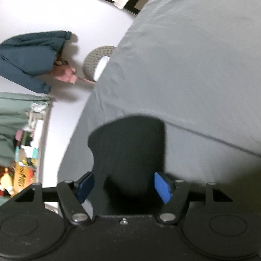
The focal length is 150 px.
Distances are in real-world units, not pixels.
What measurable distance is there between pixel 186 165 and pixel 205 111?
57 mm

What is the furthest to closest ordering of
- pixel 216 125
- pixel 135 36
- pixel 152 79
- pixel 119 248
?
pixel 135 36
pixel 152 79
pixel 216 125
pixel 119 248

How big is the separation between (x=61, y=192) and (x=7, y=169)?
1.40 metres

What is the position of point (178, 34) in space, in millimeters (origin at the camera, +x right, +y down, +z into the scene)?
(74, -145, 181)

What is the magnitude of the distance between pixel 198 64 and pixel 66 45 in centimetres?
148.5

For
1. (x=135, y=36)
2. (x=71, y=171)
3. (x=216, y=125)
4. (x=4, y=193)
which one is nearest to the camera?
(x=216, y=125)

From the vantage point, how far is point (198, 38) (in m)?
0.15

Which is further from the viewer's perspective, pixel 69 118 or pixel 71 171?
pixel 69 118

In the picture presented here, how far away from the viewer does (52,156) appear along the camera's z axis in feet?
3.27

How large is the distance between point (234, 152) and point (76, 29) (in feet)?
5.00

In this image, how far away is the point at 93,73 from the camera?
4.956 feet

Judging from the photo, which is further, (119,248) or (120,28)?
(120,28)

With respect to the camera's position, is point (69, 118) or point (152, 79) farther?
point (69, 118)

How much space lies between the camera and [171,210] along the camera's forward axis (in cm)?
6.0

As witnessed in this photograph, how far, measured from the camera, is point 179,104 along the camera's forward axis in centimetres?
16.9

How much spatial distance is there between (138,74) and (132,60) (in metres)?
0.05

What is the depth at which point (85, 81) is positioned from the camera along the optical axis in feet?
5.11

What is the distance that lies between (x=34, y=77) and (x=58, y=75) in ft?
0.81

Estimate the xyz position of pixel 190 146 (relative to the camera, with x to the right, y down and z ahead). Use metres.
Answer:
(0.060, 0.015, 0.140)

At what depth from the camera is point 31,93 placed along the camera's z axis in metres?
1.16

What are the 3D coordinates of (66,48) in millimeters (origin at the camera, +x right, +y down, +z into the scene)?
(-635, -838, 1230)

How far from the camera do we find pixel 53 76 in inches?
44.50

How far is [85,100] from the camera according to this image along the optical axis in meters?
1.52
